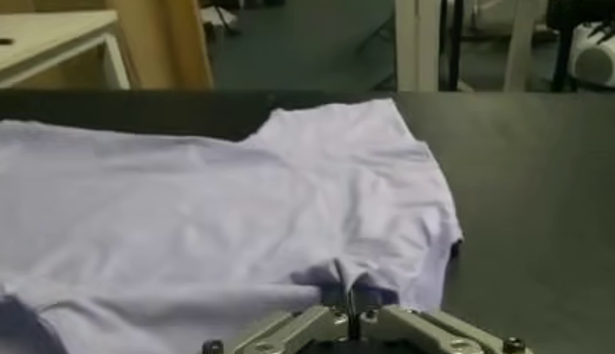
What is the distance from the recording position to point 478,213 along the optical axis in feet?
1.208

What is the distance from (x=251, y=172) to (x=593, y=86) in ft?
8.522

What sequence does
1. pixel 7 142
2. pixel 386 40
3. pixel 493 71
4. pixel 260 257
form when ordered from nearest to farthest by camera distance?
1. pixel 260 257
2. pixel 7 142
3. pixel 493 71
4. pixel 386 40

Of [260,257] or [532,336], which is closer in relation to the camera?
[532,336]

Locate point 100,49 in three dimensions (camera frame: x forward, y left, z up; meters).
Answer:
(1.298, 0.573, 0.354)

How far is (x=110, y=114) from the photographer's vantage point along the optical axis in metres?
0.619

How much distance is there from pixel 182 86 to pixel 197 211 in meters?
2.336

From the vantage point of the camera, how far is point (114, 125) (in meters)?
0.587

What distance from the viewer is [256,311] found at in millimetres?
272

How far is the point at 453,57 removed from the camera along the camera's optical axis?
221.9 centimetres

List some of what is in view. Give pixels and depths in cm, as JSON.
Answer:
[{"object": "shirt", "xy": [158, 220], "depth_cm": 37.9}]

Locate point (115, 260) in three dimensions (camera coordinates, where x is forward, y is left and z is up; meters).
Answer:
(0.334, 0.138, -0.060)

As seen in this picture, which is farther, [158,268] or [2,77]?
[2,77]

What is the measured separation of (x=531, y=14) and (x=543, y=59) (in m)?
1.773

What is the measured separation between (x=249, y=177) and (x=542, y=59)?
115.98 inches

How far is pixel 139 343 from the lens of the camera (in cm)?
26.9

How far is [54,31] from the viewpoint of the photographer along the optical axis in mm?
1151

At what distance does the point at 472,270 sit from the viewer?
316 millimetres
